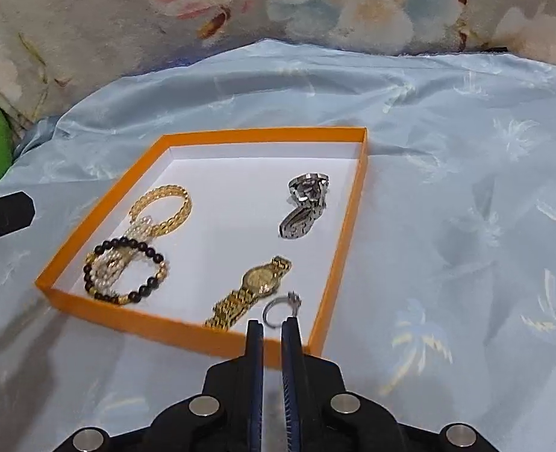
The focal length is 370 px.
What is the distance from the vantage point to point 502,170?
10.10 inches

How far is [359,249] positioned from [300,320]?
0.066 metres

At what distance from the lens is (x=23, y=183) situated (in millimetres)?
418

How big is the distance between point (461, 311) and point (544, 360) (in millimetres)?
57

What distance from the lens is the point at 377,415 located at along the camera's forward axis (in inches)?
2.84

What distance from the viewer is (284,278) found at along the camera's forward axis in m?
0.236

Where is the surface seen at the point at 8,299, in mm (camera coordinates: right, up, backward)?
(-241, -63, -266)

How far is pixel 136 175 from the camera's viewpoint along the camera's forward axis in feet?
1.094

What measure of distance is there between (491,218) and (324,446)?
21.6 cm

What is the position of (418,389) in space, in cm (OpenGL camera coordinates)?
(6.9, -8.0, -16.2)

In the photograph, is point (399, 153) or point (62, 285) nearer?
point (62, 285)

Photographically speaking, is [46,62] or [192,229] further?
[46,62]

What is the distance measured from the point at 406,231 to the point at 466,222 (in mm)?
44

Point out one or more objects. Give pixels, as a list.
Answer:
- ring (277, 308)

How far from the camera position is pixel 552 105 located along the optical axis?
28.1 cm

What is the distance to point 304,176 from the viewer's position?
27.6 centimetres

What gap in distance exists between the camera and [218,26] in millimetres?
405

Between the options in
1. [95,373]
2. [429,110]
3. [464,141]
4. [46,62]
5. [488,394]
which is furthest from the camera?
[46,62]
